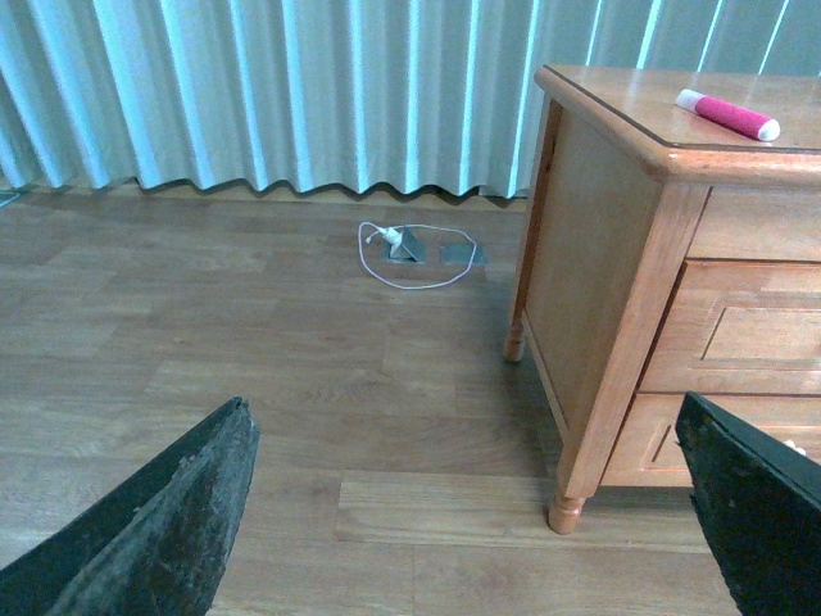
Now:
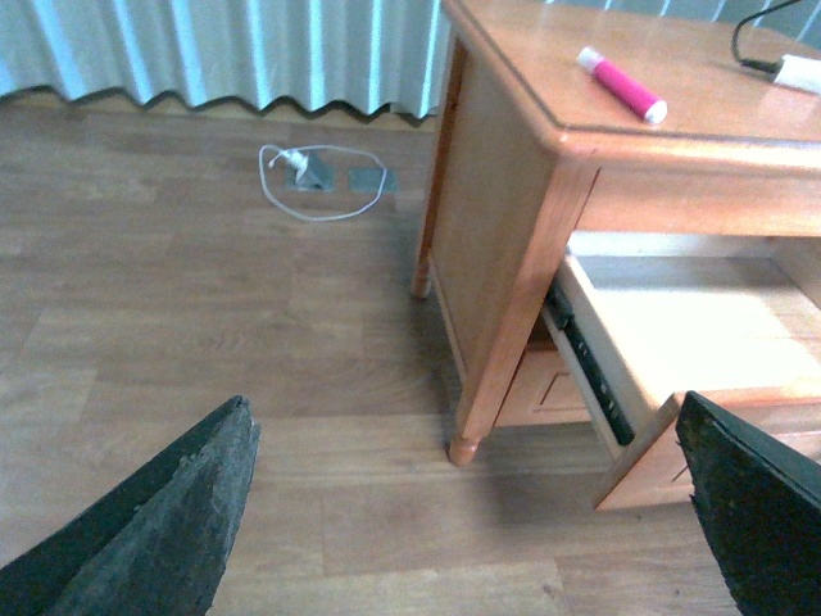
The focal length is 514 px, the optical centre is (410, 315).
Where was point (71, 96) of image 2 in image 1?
[202, 187]
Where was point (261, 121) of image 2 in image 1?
[359, 205]
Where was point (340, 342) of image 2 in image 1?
[432, 400]
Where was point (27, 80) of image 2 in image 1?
[171, 175]
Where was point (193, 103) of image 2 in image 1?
[301, 189]
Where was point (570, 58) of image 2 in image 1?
[669, 102]
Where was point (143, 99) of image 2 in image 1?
[260, 187]
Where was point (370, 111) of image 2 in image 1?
[460, 193]
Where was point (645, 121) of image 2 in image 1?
[758, 139]
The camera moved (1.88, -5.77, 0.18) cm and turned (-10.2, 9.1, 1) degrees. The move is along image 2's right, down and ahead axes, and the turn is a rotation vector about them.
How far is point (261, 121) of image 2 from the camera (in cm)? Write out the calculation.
Match in image 1: (359, 205)
Lens distortion: small
With the camera's turn undone = (359, 205) rotated by (10.2, -9.1, -1) degrees = (266, 101)
Parallax in y = 101 - 121 = -20 px
Pixels from centre = 101 - 315 = -214 px
Depth = (focal length * move down - pixels from centre * move ahead) / parallax = (514 * (-5.77) - (-214) * 0.18) / (-20) = (-2965.78 - (-38.52)) / (-20) = -2927.26 / (-20) = 146.4 cm
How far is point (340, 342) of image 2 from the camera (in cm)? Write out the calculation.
Match in image 1: (432, 400)
Lens distortion: small
With the camera's turn undone = (432, 400) rotated by (10.2, -9.1, -1) degrees = (351, 308)
Parallax in y = 308 - 342 = -34 px
Pixels from centre = 308 - 315 = -7 px
Depth = (focal length * move down - pixels from centre * move ahead) / parallax = (514 * (-5.77) - (-7) * 0.18) / (-34) = (-2965.78 - (-1.26)) / (-34) = -2964.52 / (-34) = 87.2 cm
